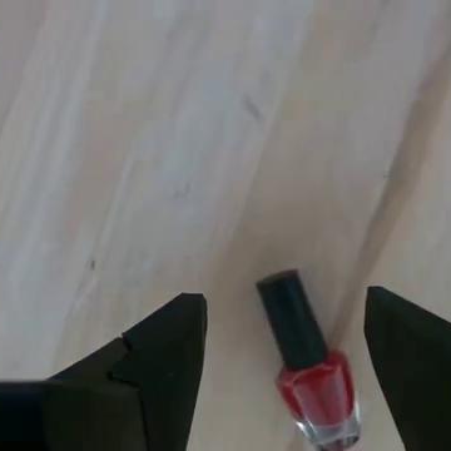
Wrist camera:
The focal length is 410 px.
1. After mirroring the image left-to-right, is the red nail polish bottle at (313, 381) on the right or left side?
left
2. If y increases upward from the bottom of the image, is the y of the red nail polish bottle at (313, 381) minus the y of the dark bottle cap at (288, 311) negative or positive?
negative
